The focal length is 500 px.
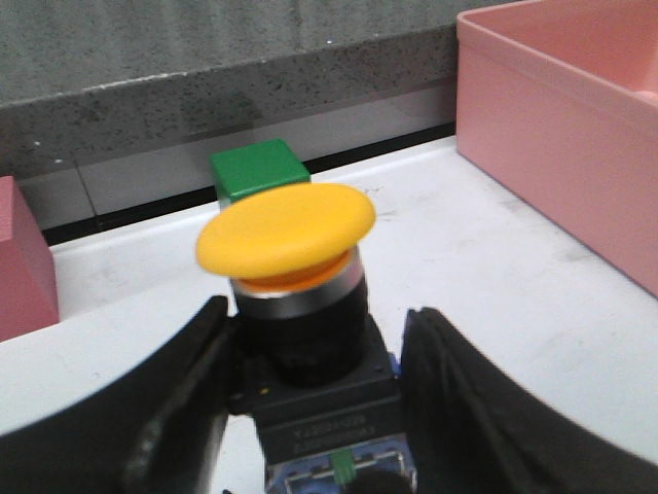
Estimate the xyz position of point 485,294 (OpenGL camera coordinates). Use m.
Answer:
(0.086, -0.039, -0.279)

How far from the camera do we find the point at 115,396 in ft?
0.250

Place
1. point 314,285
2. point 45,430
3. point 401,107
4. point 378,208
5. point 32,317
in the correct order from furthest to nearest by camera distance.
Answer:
1. point 401,107
2. point 378,208
3. point 32,317
4. point 314,285
5. point 45,430

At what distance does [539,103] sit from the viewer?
0.294 m

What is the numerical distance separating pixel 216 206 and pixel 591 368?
24.3 cm

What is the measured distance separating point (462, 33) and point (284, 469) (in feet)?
1.005

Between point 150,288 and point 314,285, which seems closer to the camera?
point 314,285

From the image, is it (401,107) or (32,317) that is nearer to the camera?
(32,317)

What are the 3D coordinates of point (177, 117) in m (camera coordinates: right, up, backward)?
(-0.092, 0.064, -0.307)

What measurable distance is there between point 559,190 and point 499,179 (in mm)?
55

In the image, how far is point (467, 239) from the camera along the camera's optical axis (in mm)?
316

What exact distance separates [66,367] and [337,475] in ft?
0.618

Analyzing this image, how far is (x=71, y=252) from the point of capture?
12.29 inches

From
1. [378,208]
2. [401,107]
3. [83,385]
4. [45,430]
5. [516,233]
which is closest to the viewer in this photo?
[45,430]

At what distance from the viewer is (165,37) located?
1.122ft

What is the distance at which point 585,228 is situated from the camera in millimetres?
296

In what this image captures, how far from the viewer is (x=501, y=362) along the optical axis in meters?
0.244

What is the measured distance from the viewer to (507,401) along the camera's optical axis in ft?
0.254

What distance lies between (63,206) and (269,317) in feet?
0.859

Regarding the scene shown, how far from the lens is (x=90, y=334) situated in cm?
26.2

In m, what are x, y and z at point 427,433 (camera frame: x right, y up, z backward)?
(0.019, -0.041, -0.100)

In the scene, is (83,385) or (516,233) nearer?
(83,385)

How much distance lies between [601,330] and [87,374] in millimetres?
254
